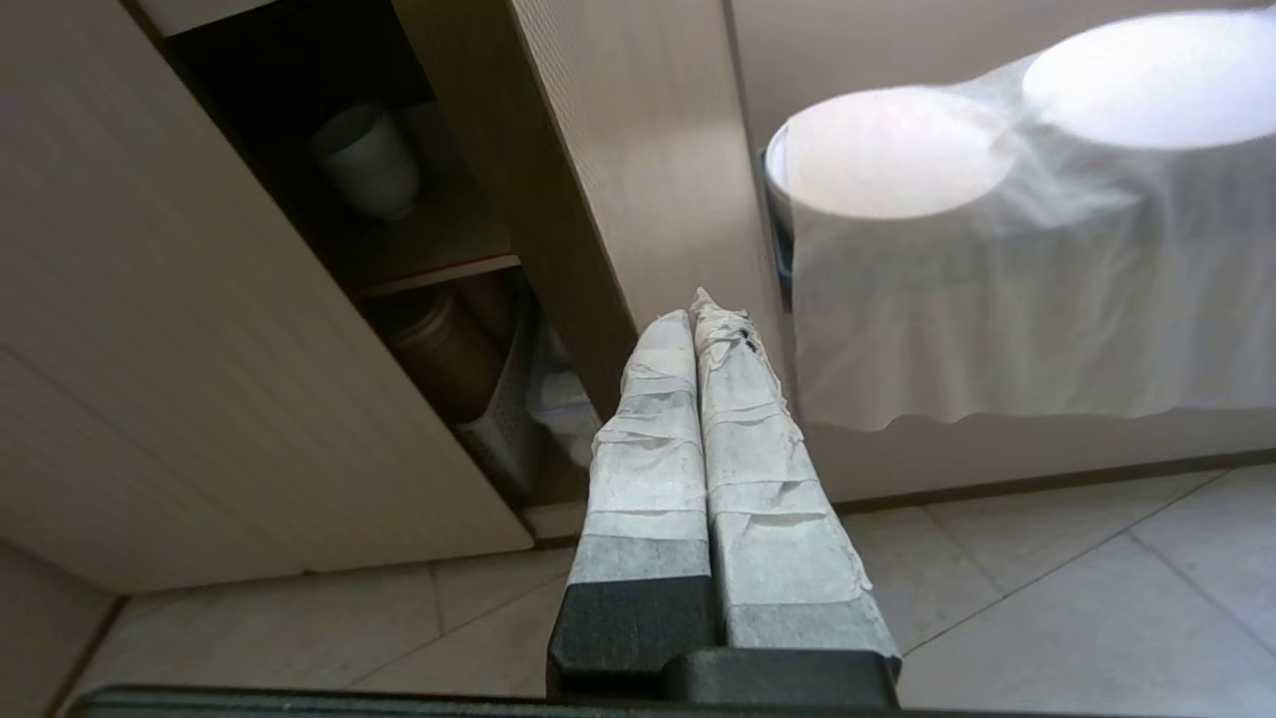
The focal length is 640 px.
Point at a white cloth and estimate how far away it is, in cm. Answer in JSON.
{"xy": [1034, 280], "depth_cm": 63.1}
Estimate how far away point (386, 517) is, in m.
0.963
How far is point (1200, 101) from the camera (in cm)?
59.3
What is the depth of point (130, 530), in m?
1.009
